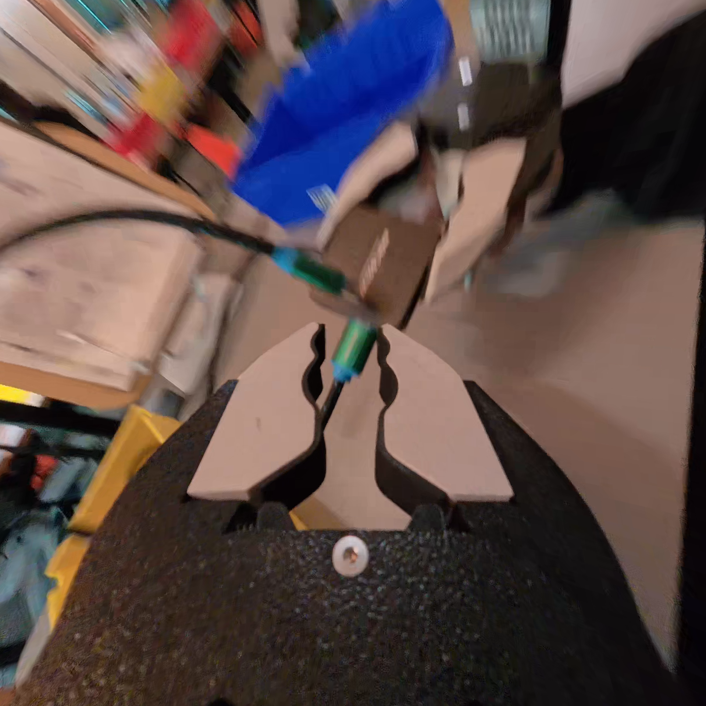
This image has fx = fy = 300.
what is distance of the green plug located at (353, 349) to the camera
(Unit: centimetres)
15.7 centimetres.
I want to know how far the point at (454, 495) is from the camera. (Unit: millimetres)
62 millimetres.
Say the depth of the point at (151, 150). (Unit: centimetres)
143.3 centimetres.
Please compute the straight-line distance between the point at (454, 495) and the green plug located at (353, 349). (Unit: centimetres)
10.2 centimetres.
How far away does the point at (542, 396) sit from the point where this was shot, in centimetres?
22.0 centimetres.
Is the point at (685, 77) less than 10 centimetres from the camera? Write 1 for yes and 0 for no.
0
